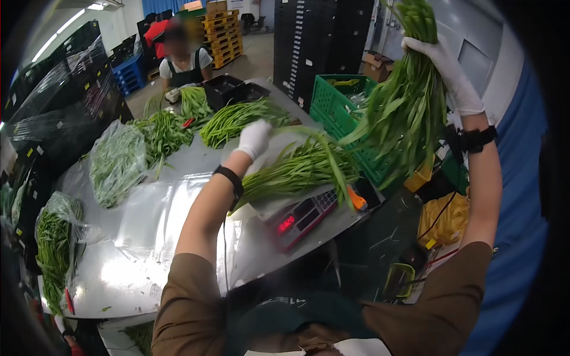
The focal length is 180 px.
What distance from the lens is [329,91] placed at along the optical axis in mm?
791

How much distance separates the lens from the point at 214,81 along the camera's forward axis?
851 mm

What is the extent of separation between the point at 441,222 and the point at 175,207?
194.6 centimetres

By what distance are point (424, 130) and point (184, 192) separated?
73.9 cm

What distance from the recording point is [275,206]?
0.48 m

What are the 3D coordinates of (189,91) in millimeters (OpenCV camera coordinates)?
(-511, -503, 923)

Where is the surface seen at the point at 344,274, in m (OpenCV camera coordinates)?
(0.514, 0.740, 1.144)

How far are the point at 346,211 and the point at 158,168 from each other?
0.79 metres

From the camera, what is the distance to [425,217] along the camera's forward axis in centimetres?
130.4

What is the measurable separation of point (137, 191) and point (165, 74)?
922mm

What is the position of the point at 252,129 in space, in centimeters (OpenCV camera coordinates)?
(-5.9, -12.2, 46.7)

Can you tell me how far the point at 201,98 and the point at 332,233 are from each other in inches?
37.27

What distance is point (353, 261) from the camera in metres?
1.23

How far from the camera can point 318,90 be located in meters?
0.87

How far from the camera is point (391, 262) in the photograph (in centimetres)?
121.8

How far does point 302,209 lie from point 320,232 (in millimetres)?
98

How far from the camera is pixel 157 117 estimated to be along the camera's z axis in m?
0.83

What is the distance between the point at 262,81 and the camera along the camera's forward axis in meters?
1.03
